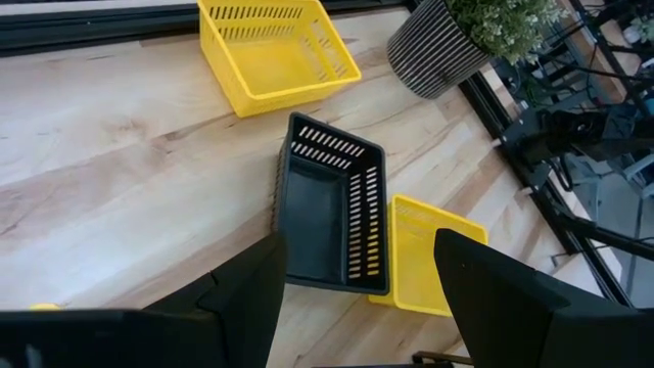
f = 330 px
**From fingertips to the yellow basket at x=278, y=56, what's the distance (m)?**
Estimated at 0.346 metres.

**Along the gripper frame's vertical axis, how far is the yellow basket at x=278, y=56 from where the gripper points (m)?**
Move the gripper 0.068 metres up.

